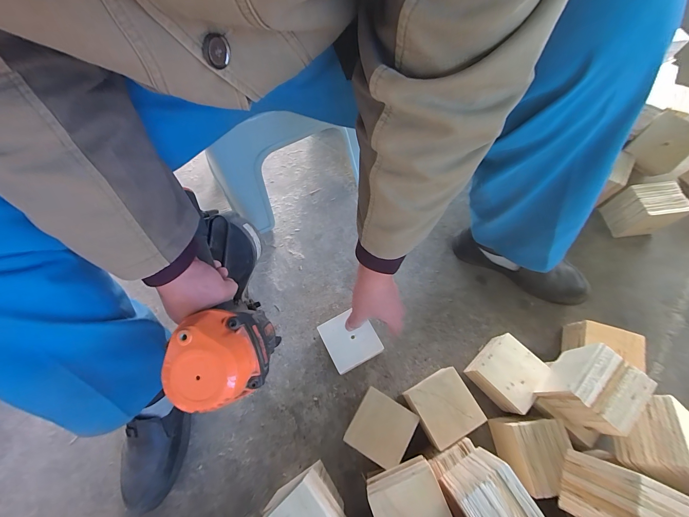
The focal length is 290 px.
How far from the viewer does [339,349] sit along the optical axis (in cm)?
53.5

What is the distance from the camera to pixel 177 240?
0.335 m

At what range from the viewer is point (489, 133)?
0.778ft

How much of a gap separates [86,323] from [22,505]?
0.444 meters

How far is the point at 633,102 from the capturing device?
25.5 centimetres

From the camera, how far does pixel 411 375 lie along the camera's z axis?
0.587 meters

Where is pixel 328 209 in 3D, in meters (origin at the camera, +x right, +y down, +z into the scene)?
(-0.040, -0.123, 0.734)

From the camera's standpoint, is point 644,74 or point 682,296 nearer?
point 644,74

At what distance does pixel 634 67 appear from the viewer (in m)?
0.230

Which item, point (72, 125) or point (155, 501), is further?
point (155, 501)

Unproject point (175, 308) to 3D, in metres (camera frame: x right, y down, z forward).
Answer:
(-0.213, 0.062, 0.370)

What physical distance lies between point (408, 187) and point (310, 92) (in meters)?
0.194

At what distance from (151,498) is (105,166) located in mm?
534

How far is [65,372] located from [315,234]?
486 mm

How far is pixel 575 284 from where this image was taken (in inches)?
23.92

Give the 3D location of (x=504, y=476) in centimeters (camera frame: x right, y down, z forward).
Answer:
(19.9, 27.3, 36.7)

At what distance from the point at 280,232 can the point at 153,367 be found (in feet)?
1.234

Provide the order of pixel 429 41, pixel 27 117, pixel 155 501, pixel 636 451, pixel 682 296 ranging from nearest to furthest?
pixel 429 41
pixel 27 117
pixel 636 451
pixel 155 501
pixel 682 296

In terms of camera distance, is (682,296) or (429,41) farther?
(682,296)

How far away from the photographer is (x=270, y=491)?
1.698 feet

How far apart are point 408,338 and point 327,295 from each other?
0.195 m

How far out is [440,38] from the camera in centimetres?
18.9

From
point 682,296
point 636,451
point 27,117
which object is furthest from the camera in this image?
point 682,296
